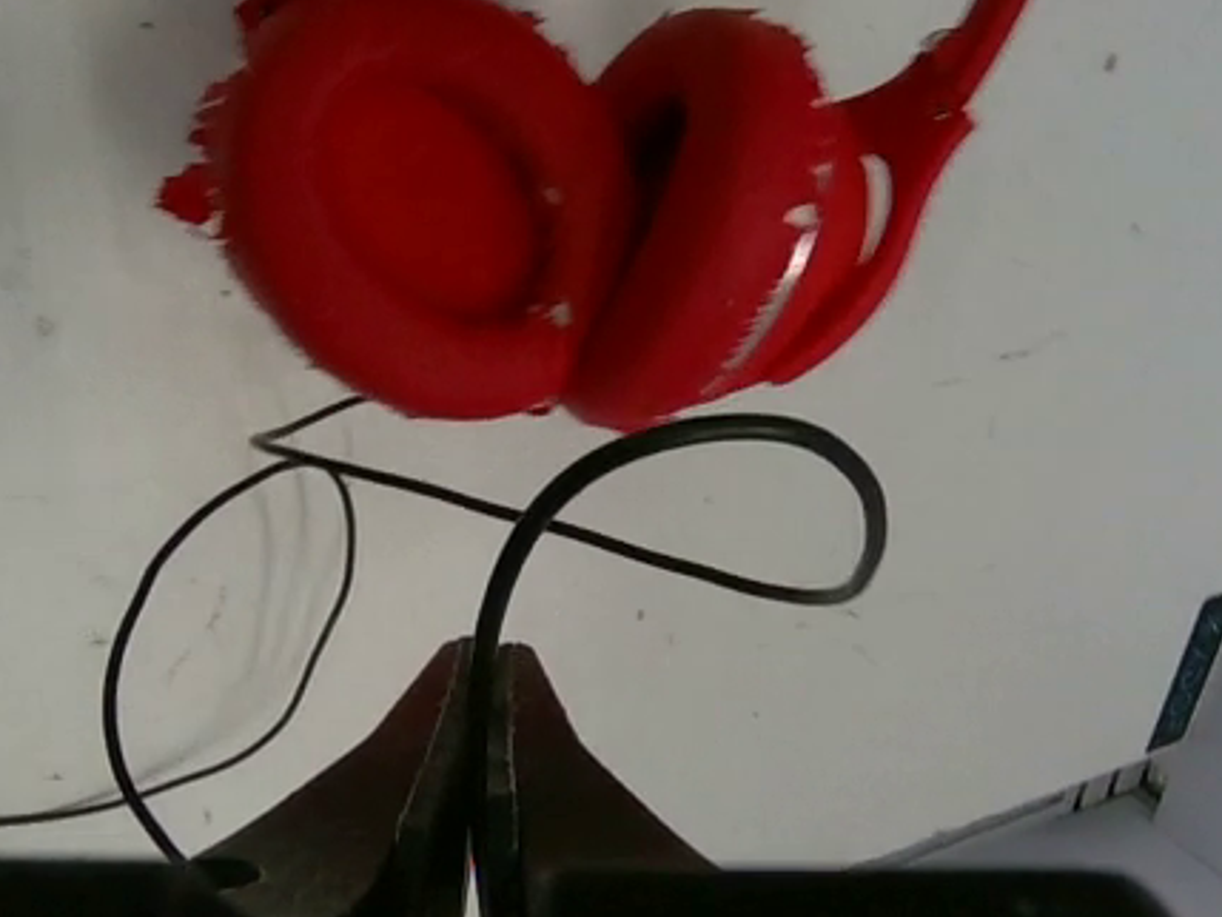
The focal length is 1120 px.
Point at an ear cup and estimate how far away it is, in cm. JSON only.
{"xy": [423, 169], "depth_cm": 20.4}
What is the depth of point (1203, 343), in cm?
50.0
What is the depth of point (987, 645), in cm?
53.8
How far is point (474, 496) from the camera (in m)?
0.375
